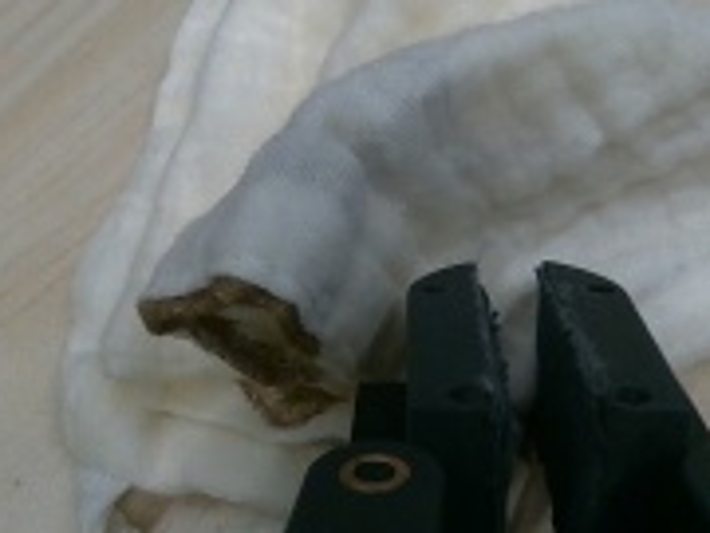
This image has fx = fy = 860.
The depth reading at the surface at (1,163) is 14.6 cm.
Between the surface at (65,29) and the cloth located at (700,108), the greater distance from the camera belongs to the surface at (65,29).
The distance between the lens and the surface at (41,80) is 15.1 cm.
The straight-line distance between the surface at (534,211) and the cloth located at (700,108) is 2.3 cm.
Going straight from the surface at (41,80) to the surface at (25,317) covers 4.3 cm.
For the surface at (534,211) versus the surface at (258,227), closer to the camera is the surface at (258,227).
